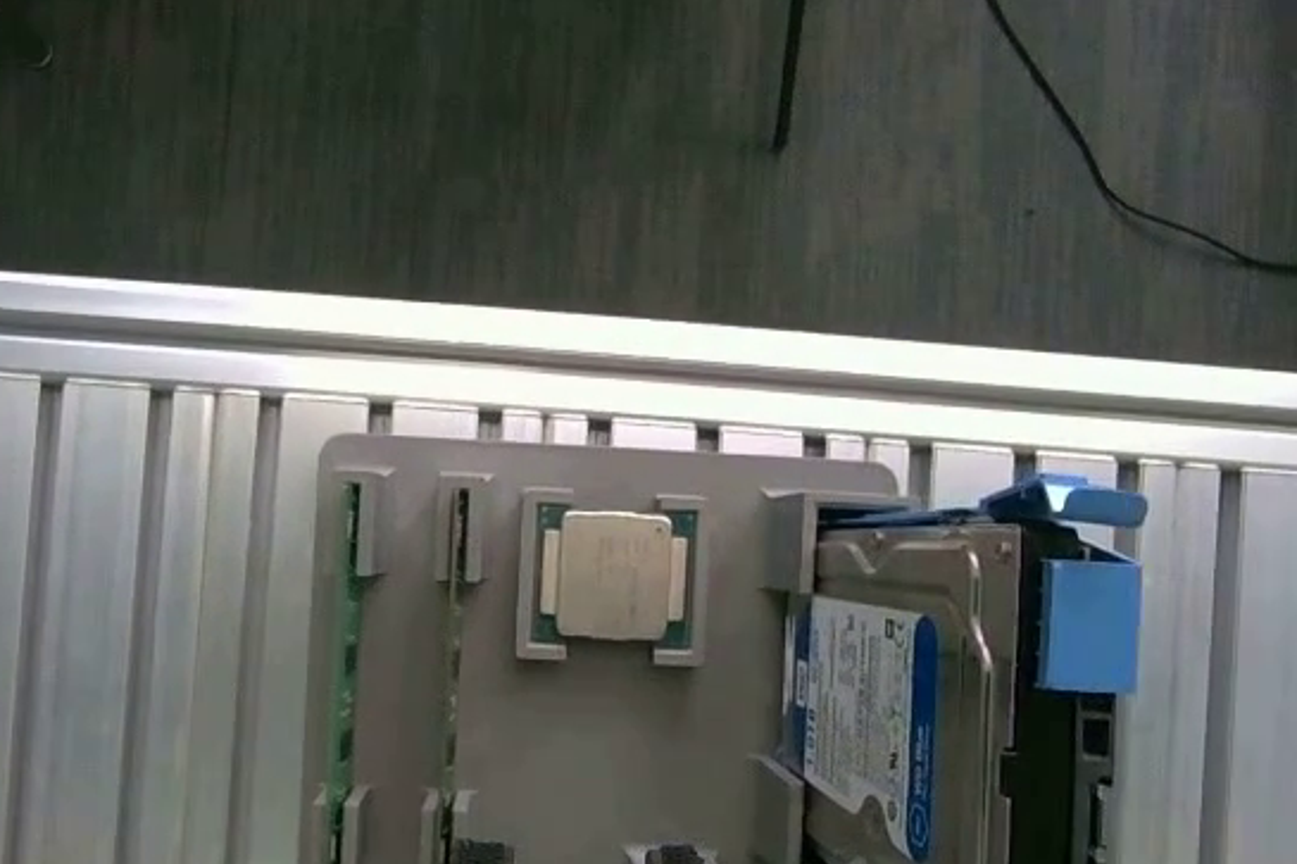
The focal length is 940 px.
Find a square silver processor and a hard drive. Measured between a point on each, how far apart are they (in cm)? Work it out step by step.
Square silver processor: at (617, 553), depth: about 32.0 cm
Hard drive: at (950, 772), depth: about 20.9 cm
Gap in the image plane: about 7.9 cm
Depth gap = 32.0 - 20.9 = 11.1 cm
Total distance = sqrt(gap in the image plane^2 + depth gap^2) = sqrt(7.9^2 + 11.1^2) = 13.6 cm
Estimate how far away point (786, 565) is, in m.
0.313
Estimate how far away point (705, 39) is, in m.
1.196
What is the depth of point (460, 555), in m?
0.311
